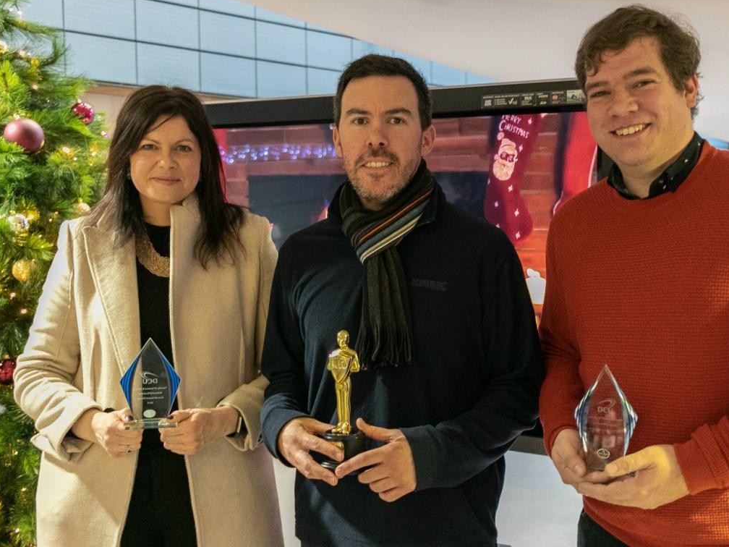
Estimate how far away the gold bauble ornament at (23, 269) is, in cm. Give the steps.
Edges: (11, 269), (33, 269)
True span ≈ 8.7 cm
Span in the image = 33 − 11 = 22 px
Focal length ≈ 810 px
Distance from the camera = focal length × true span / span in the image = 810 × 8.7 / 22 = 320.3 cm
